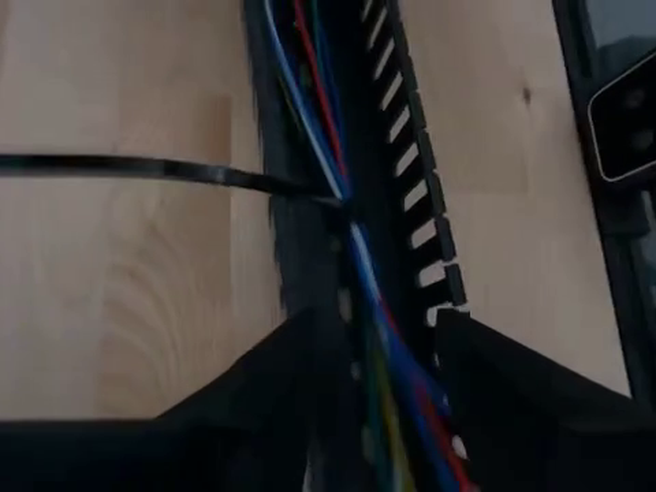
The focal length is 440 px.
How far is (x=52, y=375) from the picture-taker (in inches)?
5.81

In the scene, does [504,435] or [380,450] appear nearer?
[504,435]

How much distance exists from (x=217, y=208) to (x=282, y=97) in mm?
54

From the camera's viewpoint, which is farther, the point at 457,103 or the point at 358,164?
the point at 457,103

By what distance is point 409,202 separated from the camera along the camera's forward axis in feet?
0.564

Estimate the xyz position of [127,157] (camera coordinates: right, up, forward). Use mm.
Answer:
(-76, 33, 170)

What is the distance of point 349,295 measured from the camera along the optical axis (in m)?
0.165

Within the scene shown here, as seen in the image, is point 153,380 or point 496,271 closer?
point 153,380

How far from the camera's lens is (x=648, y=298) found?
0.187m

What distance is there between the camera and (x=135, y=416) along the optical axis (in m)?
0.148

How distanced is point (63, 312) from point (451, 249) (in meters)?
0.135

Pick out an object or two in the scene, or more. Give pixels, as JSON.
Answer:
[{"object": "cables", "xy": [365, 264]}]

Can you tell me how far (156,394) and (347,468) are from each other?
2.75 inches

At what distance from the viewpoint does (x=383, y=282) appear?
0.542ft

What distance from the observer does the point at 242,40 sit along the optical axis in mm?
191

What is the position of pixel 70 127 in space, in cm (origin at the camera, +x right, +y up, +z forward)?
(-9.7, 4.5, 17.0)

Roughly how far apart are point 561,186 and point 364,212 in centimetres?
9.6

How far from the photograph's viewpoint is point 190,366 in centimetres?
15.4
